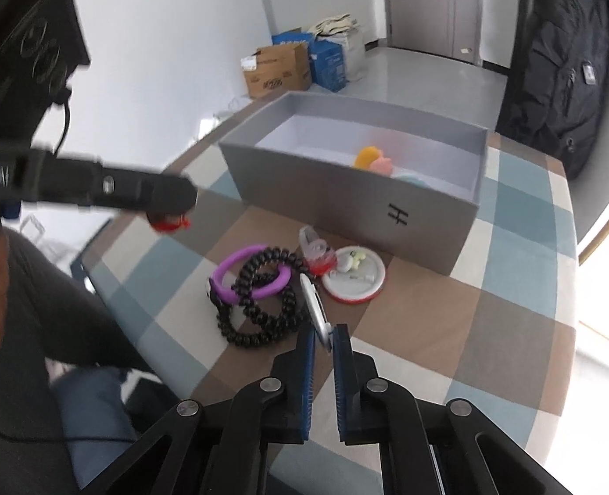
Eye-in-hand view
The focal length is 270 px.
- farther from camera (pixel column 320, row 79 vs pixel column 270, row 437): pixel column 320, row 79
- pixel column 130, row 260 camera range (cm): 21.9
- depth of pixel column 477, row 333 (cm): 13.0
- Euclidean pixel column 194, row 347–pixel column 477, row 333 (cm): 17.6
